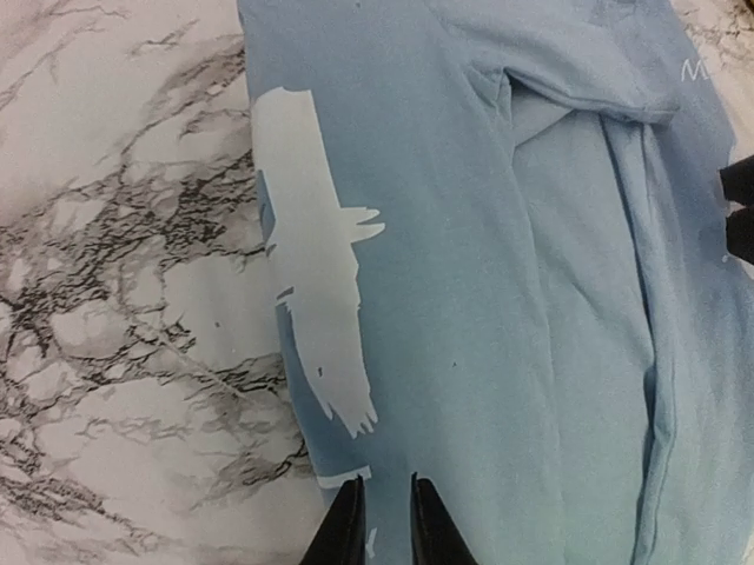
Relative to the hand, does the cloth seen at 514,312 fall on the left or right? right
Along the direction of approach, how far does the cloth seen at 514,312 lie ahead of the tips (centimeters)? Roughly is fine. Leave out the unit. 6
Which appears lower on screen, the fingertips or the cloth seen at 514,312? the fingertips
